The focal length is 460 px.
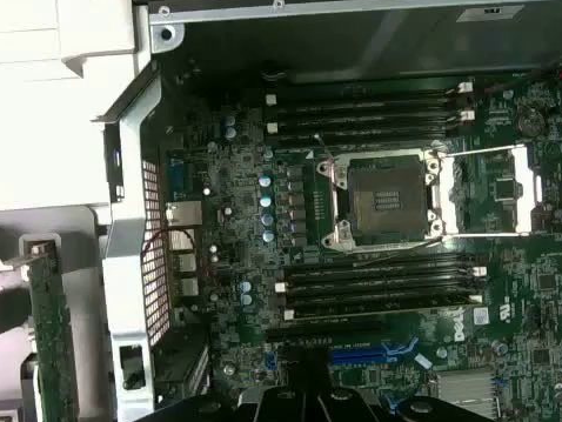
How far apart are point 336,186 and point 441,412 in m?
0.260

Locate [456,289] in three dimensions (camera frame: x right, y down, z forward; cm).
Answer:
(13.5, 6.0, 35.3)

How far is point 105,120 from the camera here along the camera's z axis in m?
0.212

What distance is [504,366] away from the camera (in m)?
0.356

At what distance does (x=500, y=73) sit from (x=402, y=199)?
0.122 metres

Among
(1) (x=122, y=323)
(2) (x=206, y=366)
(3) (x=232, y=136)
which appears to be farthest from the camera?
(3) (x=232, y=136)

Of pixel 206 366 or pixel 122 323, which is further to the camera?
pixel 206 366

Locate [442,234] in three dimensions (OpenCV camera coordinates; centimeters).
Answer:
(12.2, 1.8, 35.1)

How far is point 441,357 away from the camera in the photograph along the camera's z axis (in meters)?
0.355

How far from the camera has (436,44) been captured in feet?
0.951

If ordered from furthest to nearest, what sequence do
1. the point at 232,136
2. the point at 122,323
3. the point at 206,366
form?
the point at 232,136 > the point at 206,366 > the point at 122,323

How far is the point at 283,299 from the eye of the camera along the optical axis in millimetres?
335

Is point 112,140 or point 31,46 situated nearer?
point 112,140

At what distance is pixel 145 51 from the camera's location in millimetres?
204

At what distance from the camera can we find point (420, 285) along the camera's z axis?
0.352m

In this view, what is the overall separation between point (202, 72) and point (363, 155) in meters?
0.133

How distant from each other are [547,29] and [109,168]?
262 millimetres

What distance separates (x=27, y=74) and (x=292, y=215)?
9.42 inches

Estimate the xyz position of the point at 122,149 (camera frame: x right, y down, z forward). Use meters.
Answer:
(-0.074, -0.029, 0.217)

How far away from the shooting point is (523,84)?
35.9 centimetres

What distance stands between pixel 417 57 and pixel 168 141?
0.179 meters

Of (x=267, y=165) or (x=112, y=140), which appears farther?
(x=267, y=165)

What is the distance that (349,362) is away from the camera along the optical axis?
0.350 meters
